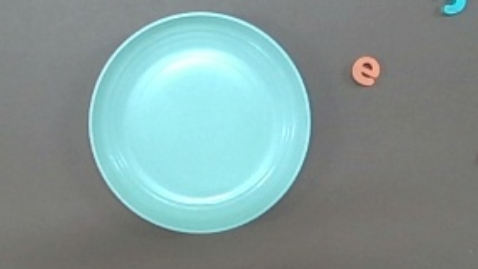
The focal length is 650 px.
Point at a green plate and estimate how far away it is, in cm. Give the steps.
Position in the image: (198, 112)
Edge pixels: (122, 200), (276, 45)
Size in pixels = sqrt((276 - 122)**2 + (200 - 45)**2) = 218 px
Physical size ~ 19.6 cm
Depth = focal length * physical size / size in pixels = 650 * 19.6 / 218 = 58.4 cm
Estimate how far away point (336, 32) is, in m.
0.594
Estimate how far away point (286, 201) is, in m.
0.616
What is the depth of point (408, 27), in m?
0.595
